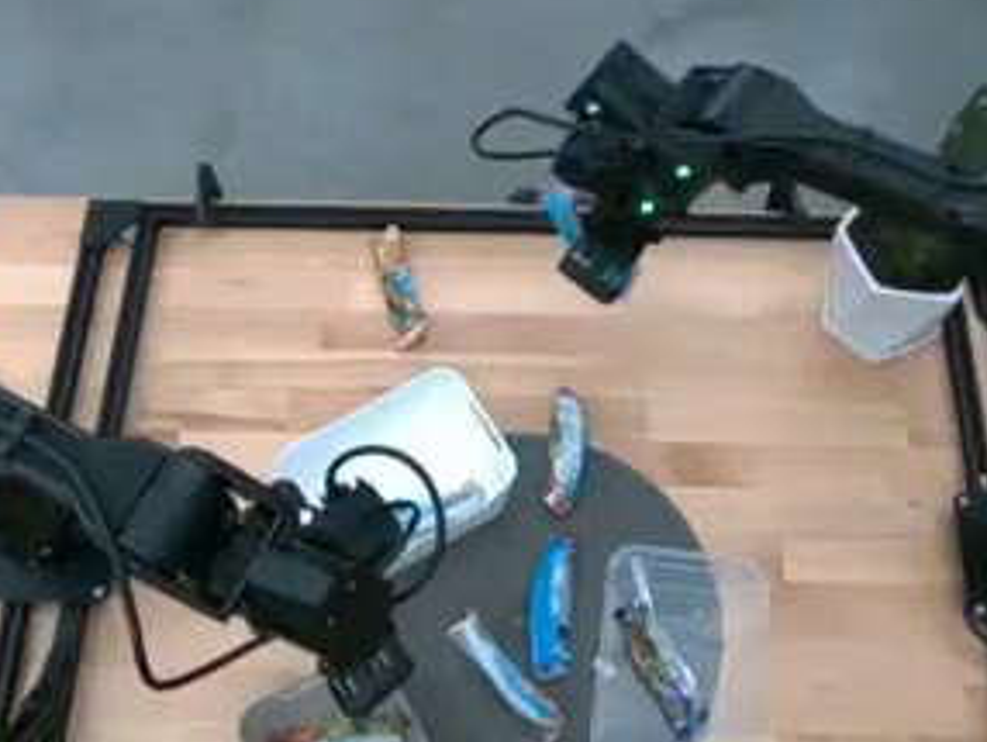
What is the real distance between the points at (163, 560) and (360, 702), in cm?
18.4
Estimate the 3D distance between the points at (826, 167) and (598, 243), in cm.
21.3
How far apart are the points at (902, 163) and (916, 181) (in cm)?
1.7
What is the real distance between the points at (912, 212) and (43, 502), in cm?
70.7
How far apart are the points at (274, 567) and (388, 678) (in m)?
0.132
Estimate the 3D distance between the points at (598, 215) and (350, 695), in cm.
45.9
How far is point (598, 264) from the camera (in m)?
0.899
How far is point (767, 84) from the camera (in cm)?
77.6
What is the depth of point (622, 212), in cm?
91.8
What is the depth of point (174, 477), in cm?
61.8
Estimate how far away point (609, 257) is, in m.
0.905
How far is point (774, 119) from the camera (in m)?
0.763
